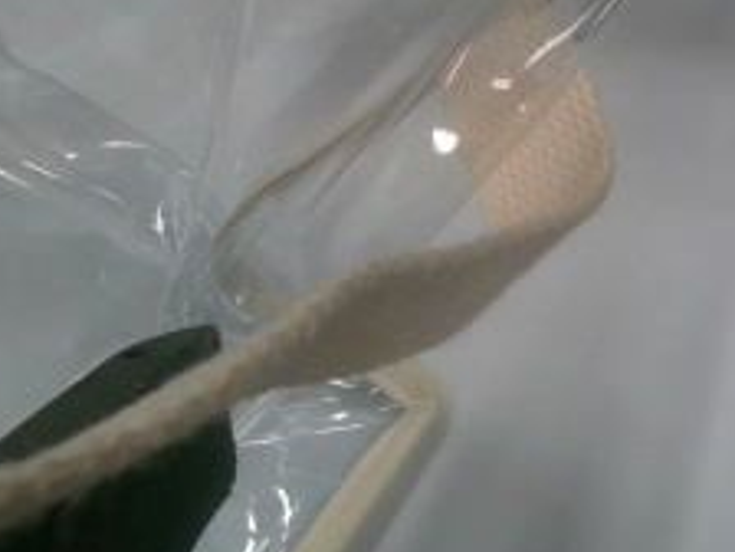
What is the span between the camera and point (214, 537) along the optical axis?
0.161 metres

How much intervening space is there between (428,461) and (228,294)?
77 millimetres

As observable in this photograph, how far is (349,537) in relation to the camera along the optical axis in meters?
0.156

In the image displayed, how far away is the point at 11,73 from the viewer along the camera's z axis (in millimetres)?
288

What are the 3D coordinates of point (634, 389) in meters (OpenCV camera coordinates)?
(0.073, 0.031, 0.185)

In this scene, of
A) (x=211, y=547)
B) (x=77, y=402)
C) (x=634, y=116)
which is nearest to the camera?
(x=77, y=402)

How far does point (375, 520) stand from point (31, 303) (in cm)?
11.6

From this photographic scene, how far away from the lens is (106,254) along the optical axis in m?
0.224

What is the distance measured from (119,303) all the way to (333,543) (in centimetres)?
9.8

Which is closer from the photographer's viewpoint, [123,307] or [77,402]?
[77,402]

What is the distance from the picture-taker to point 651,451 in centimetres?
17.3

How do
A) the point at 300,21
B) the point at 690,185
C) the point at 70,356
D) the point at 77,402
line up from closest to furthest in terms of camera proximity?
the point at 77,402, the point at 70,356, the point at 690,185, the point at 300,21

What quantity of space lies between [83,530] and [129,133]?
218 millimetres

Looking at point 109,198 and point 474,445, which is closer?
point 474,445

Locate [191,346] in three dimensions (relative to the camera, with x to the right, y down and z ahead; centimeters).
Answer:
(-1.9, 0.8, 8.2)

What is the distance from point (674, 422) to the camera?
17.8 cm

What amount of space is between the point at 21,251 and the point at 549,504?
0.167 metres

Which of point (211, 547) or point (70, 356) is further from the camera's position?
point (70, 356)

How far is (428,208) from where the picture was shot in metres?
0.235

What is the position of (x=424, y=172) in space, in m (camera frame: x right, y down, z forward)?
(0.020, -0.035, 0.246)

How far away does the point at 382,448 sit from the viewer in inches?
6.61

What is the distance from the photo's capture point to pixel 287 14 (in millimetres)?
315

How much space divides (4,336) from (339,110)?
0.133 meters
